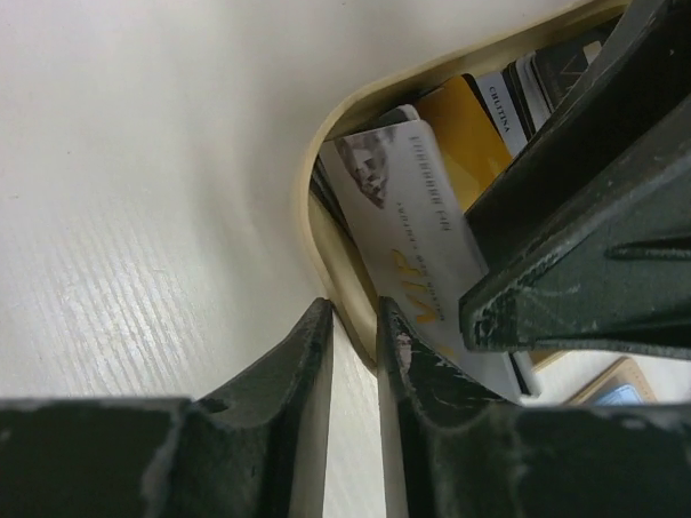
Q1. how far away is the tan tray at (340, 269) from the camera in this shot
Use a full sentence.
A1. The tan tray at (340, 269) sits 15.5 cm from the camera.

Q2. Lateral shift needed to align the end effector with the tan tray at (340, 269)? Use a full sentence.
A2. In the left-right direction, the tan tray at (340, 269) is displaced from the claw by 0.4 cm to the left.

